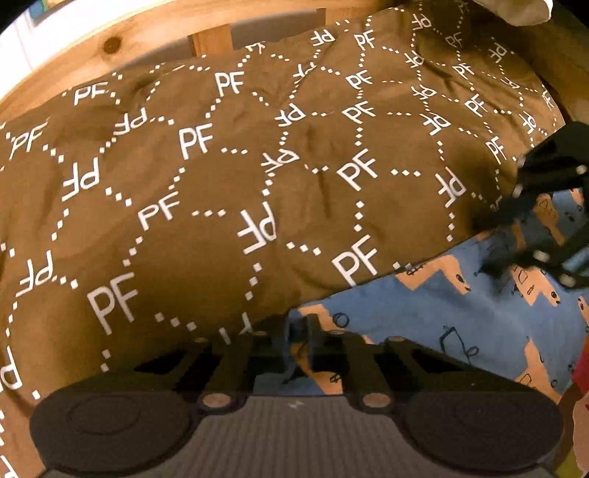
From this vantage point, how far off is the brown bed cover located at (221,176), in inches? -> about 7.7 inches
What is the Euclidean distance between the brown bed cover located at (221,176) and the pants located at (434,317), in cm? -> about 18.5 centimetres
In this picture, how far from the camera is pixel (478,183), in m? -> about 0.204 metres
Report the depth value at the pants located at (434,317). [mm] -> about 164 millimetres
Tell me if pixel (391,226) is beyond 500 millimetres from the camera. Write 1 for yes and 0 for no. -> 0
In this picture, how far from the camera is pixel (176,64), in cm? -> about 20.9 centimetres
